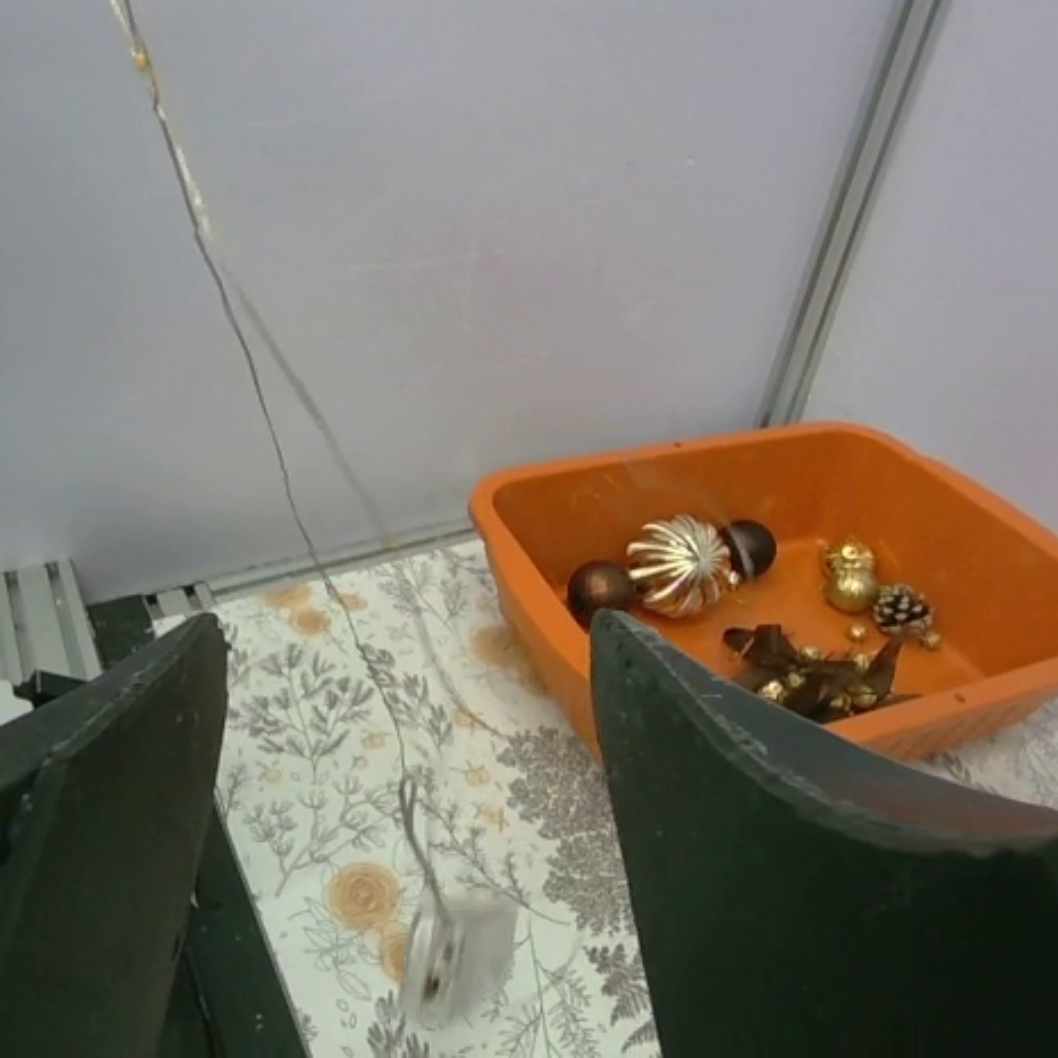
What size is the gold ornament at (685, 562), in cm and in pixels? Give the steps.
Real span ≈ 7.0 cm
Edges: (635, 582), (726, 547)
Apparent span = √((726 - 635)² + (582 - 547)²) = 97 px
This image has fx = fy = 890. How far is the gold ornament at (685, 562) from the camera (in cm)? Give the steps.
Depth = focal length × real span / apparent span = 890 × 7.0 / 97 = 64.2 cm
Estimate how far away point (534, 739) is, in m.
0.577
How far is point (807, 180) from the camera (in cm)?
79.6
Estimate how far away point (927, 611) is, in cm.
65.1
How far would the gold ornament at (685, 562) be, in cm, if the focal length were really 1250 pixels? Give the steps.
Depth = focal length × real span / apparent span = 1250 × 7.0 / 97 = 90.2 cm
